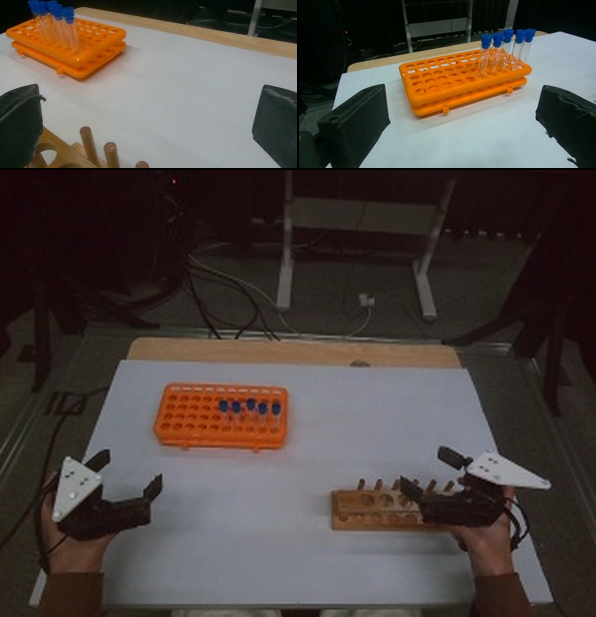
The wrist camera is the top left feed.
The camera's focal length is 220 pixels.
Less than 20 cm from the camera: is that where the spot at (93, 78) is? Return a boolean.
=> false
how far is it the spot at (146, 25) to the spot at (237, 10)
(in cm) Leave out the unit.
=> 185.0
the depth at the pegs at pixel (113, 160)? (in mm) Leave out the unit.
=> 164
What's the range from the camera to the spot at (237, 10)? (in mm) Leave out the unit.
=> 2127
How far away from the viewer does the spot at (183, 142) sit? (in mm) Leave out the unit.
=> 253
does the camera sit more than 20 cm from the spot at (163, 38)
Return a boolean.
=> true
